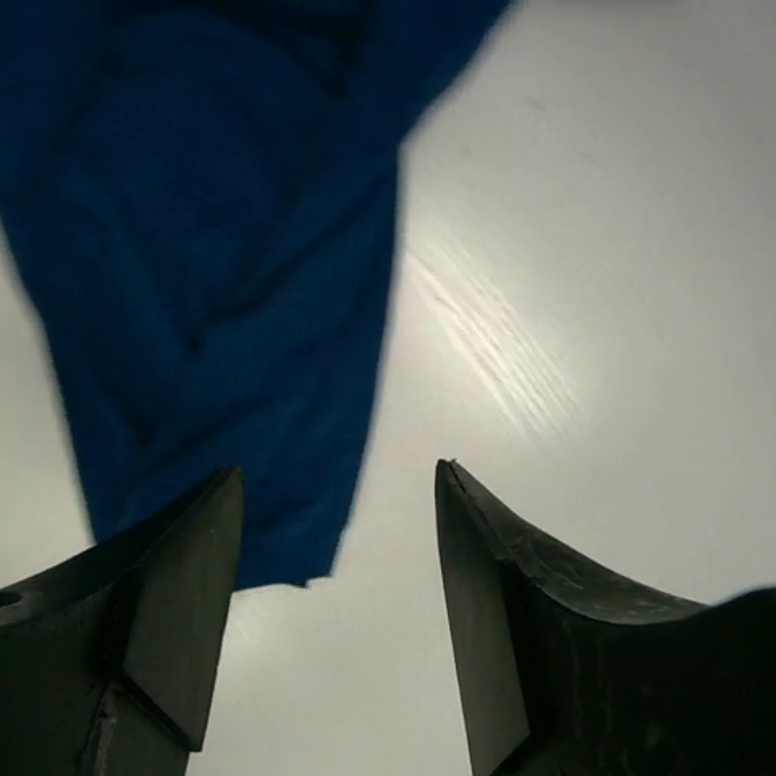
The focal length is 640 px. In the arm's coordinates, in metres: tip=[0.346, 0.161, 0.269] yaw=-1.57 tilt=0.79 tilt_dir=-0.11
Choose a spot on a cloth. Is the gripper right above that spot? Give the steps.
Cloth: at (186, 157)
Going straight down, the gripper lands at: (310, 393)
Offset right in the picture ≈ -0.068 m
Offset up in the picture ≈ 0.135 m
Picture right, in the arm's axes = (cos(yaw), sin(yaw)) = (cos(-1.57), sin(-1.57)) = (0.001, -1.000)
Picture up, in the arm's axes = (-sin(yaw), cos(yaw)) = (1.000, 0.001)
Move = offset right × picture right + offset up × picture up = -0.068 × (0.001, -1.000) + 0.135 × (1.000, 0.001) = (0.135, 0.068) m
New position = tip + move = (0.346, 0.161) + (0.135, 0.068) = (0.481, 0.229) m
Length of the move = √(0.135² + 0.068²) = 0.151 m
Lined up (within 0.02 m)? 0.151 ≥ 0.02, so no
